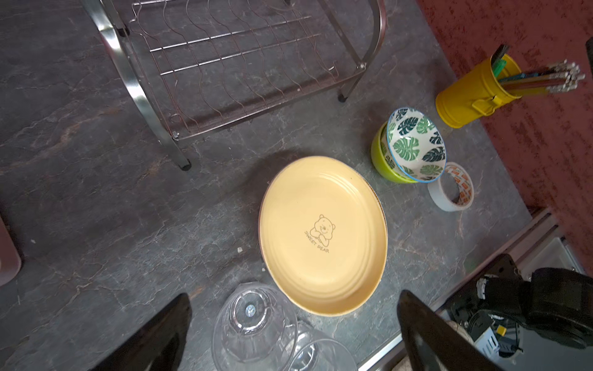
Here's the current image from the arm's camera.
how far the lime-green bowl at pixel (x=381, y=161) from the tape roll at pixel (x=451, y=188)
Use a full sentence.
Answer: Between the lime-green bowl at pixel (x=381, y=161) and the tape roll at pixel (x=451, y=188), the distance is 21.8 cm.
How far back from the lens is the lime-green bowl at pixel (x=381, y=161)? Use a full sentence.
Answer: Measured from the camera, the lime-green bowl at pixel (x=381, y=161) is 34.7 cm away.
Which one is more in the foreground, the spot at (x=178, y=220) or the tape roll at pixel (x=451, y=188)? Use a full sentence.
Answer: Between the spot at (x=178, y=220) and the tape roll at pixel (x=451, y=188), the lens is nearest to the spot at (x=178, y=220).
